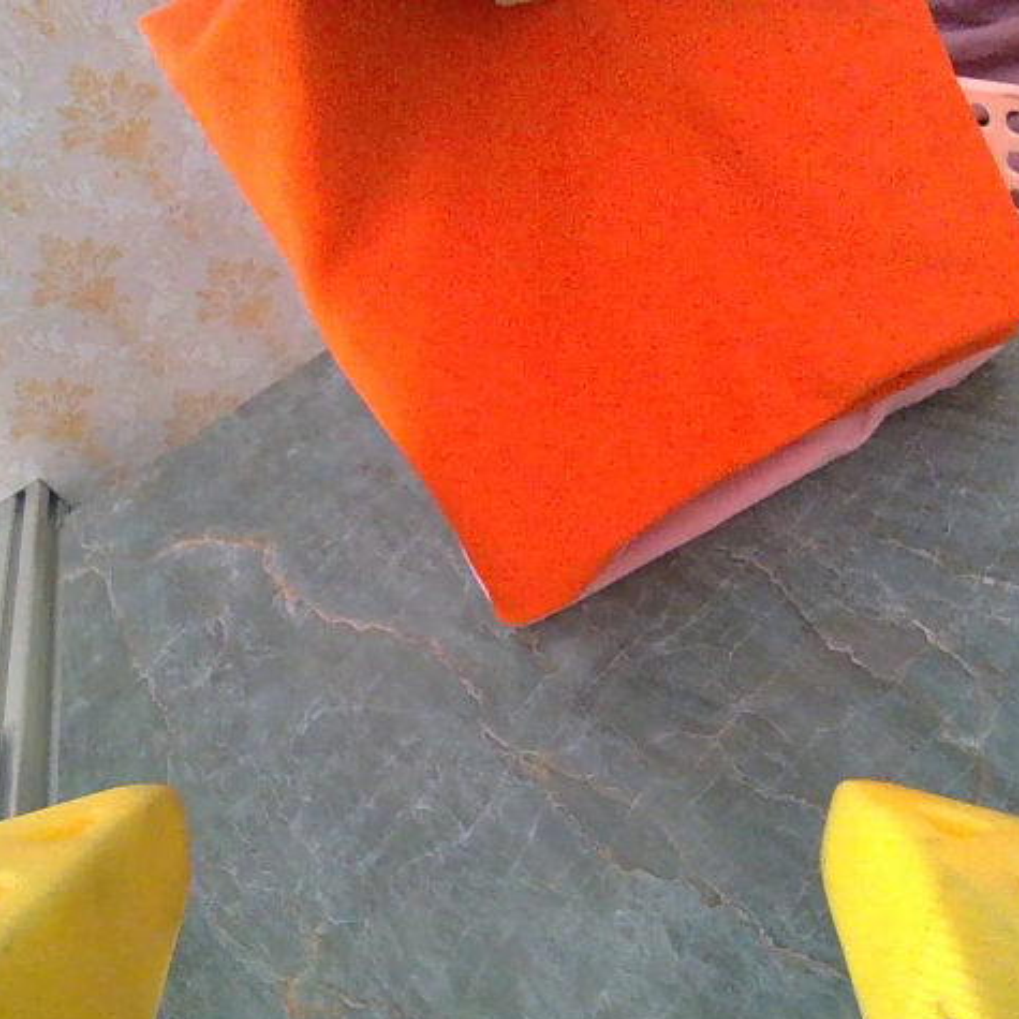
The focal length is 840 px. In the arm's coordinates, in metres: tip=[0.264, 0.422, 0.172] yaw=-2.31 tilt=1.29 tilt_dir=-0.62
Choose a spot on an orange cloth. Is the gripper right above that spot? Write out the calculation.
Orange cloth: at (610, 245)
Where the gripper would land: below the picture
Error right in the picture ≈ 0.021 m
Error up in the picture ≈ 0.170 m
Picture right, in the arm's axes = (cos(yaw), sin(yaw)) = (cos(-2.31), sin(-2.31)) = (-0.674, -0.739)
Picture up, in the arm's axes = (-sin(yaw), cos(yaw)) = (0.739, -0.674)
Move = error right * picture right + error up * picture up = 0.021 * (-0.674, -0.739) + 0.170 * (0.739, -0.674) = (0.111, -0.130) m
Goal = tip + move = (0.264, 0.422) + (0.111, -0.130) = (0.375, 0.292) m
Length of the move = sqrt(0.111^2 + (-0.130)^2) = 0.171 m
Lined up (within 0.02 m)? 0.171 >= 0.02, so no
